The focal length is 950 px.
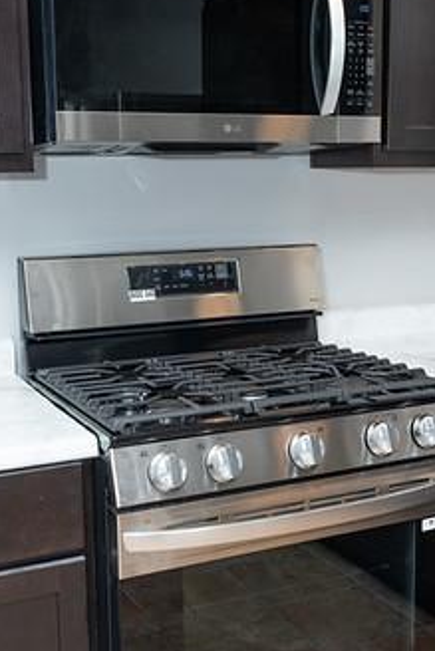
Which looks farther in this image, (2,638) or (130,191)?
(130,191)

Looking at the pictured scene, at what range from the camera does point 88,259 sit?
2237 millimetres

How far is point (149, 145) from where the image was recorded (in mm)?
2014

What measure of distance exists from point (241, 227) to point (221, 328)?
28 cm

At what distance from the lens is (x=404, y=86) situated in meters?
2.22

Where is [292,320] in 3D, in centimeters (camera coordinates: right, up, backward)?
(20, 1, -249)

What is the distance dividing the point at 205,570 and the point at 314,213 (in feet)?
3.80

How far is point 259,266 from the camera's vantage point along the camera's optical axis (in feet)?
7.99

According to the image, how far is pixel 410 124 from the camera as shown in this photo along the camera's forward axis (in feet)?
7.35

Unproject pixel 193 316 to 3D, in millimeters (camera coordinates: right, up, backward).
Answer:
(-59, 23, -2351)

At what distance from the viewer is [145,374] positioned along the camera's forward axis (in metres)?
2.12

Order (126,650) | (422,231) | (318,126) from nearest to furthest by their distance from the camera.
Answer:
(126,650), (318,126), (422,231)

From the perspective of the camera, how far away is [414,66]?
7.29 ft

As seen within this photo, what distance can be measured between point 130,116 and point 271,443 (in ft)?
2.32

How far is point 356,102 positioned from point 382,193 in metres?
0.57

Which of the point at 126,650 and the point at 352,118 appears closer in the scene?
the point at 126,650

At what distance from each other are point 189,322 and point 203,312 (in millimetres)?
45

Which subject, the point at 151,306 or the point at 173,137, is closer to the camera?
the point at 173,137

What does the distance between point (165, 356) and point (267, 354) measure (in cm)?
25

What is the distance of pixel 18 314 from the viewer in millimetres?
2231

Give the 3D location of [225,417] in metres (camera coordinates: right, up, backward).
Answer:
(0.01, -0.17, -1.75)

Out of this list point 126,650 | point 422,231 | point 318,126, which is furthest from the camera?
point 422,231

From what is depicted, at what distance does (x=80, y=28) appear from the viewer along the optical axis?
1828 millimetres
